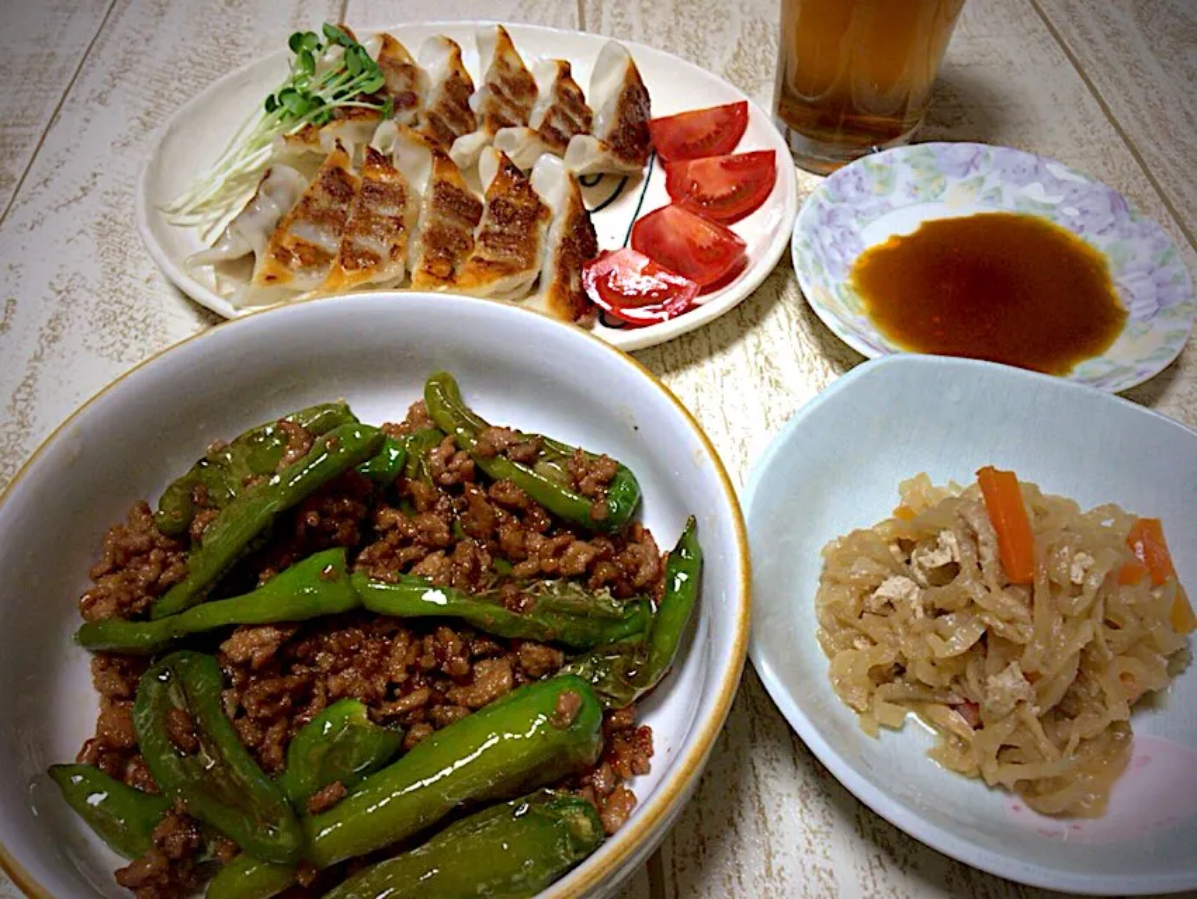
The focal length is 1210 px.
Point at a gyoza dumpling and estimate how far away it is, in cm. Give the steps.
Pixel: (564, 243)
Opposite edges: (555, 156), (569, 320)
Span in the image = √((569 - 555)² + (320 - 156)²) = 165 px
Physical span ≈ 6.1 cm
Distance = focal length · physical span / span in the image = 1210 · 6.1 / 165 = 44.7 cm
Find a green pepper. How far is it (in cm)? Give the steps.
Pixel: (533, 624)
Opposite edges: (358, 593), (648, 624)
Span in the image = √((648 - 358)² + (624 - 593)²) = 292 px
Physical span ≈ 7.5 cm
Distance = focal length · physical span / span in the image = 1210 · 7.5 / 292 = 31.1 cm
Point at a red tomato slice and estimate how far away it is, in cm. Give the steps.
Pixel: (637, 287)
Opposite edges: (582, 271), (693, 302)
Span in the image = √((693 - 582)² + (302 - 271)²) = 115 px
Physical span ≈ 4.1 cm
Distance = focal length · physical span / span in the image = 1210 · 4.1 / 115 = 43.1 cm
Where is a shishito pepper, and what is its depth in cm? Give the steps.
Pixel: (467, 769)
Opposite edges: (309, 844), (599, 704)
Span in the image = √((599 - 309)² + (844 - 704)²) = 322 px
Physical span ≈ 7.7 cm
Distance = focal length · physical span / span in the image = 1210 · 7.7 / 322 = 28.9 cm
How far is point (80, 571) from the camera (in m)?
0.328
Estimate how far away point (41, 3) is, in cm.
60.6
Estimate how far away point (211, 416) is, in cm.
34.9
